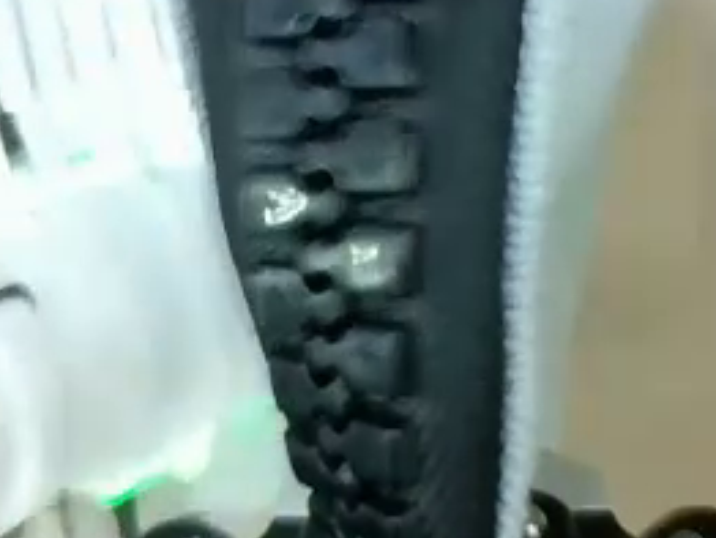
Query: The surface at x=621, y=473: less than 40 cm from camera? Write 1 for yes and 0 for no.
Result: 1
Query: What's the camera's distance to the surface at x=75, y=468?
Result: Roughly 39.3 cm.
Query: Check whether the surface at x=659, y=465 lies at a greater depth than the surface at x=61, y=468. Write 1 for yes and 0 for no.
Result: 0
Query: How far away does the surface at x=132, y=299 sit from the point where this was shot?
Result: Roughly 43.0 cm.
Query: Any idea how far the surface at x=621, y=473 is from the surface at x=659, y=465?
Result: Roughly 1.3 cm.
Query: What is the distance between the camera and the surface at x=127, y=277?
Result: Roughly 43.4 cm.
